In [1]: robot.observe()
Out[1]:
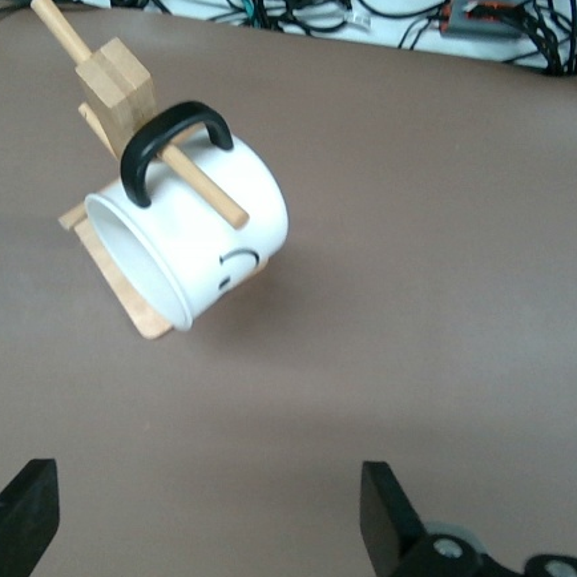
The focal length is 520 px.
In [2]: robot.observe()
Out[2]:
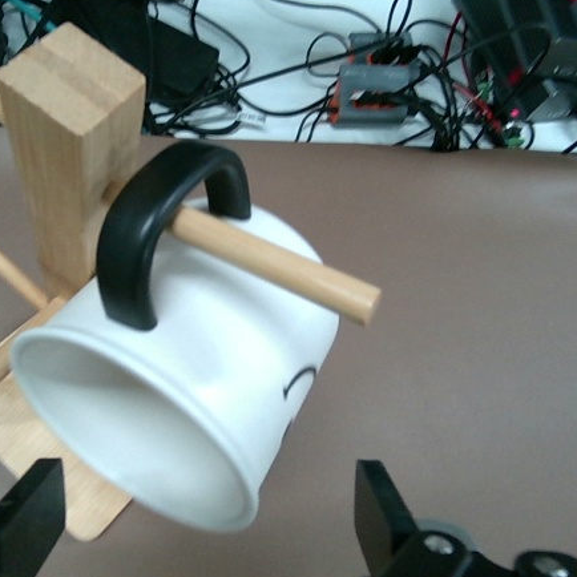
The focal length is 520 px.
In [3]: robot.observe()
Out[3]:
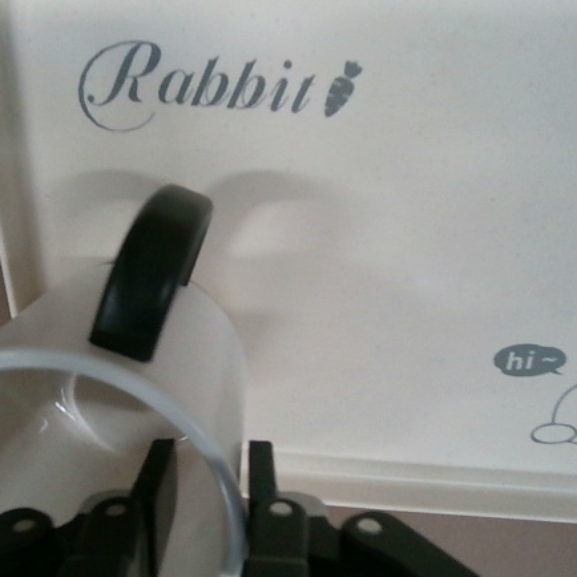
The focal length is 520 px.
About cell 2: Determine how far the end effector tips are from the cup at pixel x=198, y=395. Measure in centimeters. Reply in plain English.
4.4 centimeters, roughly.
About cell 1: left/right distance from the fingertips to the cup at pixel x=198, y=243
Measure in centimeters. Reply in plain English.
Best guess: 1.3 centimeters to the left.
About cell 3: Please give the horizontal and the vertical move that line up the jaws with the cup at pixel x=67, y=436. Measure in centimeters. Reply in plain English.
5.9 centimeters to the left and 0.3 centimeters up in the tool frame.
